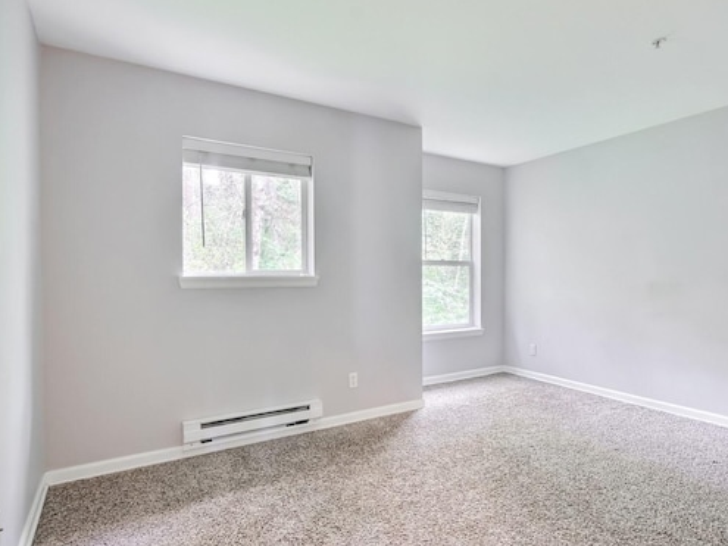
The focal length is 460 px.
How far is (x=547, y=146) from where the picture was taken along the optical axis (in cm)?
429

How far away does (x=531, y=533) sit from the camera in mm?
1919

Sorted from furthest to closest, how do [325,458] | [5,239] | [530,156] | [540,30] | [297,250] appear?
[530,156] → [297,250] → [325,458] → [540,30] → [5,239]

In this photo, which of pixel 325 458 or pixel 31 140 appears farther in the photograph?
pixel 325 458

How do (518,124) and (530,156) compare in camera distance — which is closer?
(518,124)

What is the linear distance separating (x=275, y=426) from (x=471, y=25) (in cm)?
272

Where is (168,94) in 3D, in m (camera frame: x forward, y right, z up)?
(2.90, -1.18, 1.08)

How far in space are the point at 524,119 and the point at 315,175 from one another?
1716 millimetres

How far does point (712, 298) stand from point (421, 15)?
2976mm

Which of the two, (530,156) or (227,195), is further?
(530,156)

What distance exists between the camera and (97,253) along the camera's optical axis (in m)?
2.72

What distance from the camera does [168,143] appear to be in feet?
9.53

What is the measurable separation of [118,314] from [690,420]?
4081 mm

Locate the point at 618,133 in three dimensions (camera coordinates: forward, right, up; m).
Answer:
(3.83, 2.25, 1.23)

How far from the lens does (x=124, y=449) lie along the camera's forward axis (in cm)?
279

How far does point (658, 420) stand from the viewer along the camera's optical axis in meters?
3.35

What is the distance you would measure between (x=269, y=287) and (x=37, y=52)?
1752 millimetres

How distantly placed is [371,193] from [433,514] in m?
2.30

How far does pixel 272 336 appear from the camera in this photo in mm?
3212

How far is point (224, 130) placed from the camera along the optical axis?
306 cm

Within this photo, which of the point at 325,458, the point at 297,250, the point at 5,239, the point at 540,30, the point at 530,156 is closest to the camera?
the point at 5,239

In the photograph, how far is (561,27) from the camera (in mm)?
2193

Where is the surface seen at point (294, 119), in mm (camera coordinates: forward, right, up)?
(3298, -477, 1086)
